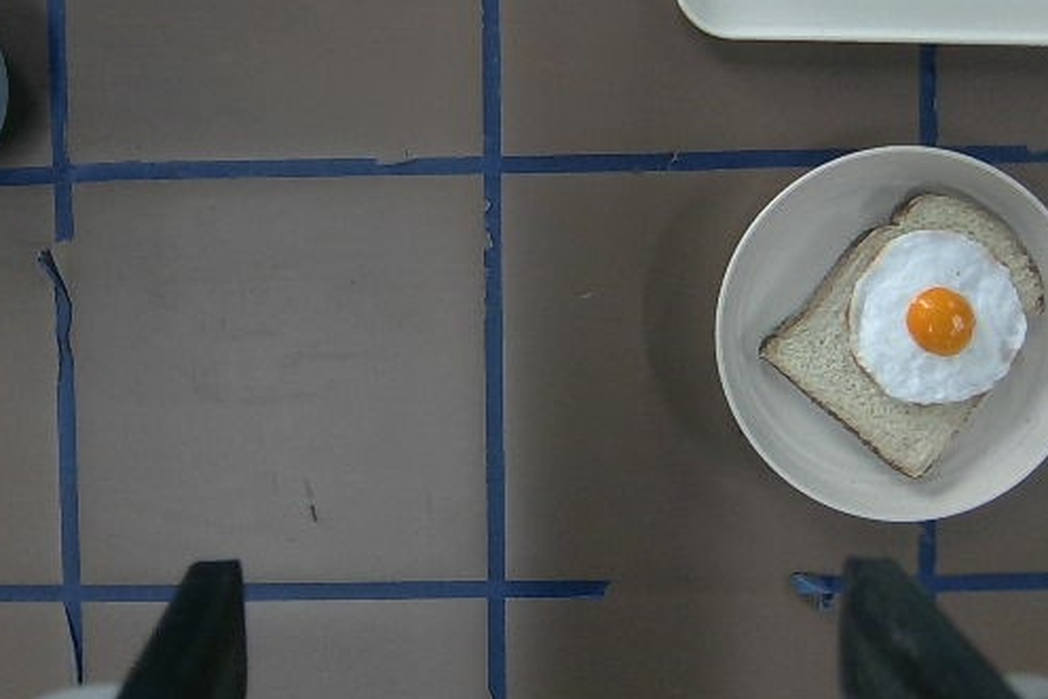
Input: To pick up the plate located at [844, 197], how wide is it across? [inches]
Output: 7.7
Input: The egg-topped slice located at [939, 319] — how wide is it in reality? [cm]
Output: 9.0
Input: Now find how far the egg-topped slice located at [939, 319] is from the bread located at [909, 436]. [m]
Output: 0.065
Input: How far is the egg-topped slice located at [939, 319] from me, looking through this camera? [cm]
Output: 50.8
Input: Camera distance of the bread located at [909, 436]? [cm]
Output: 52.0
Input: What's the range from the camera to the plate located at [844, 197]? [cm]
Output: 52.8
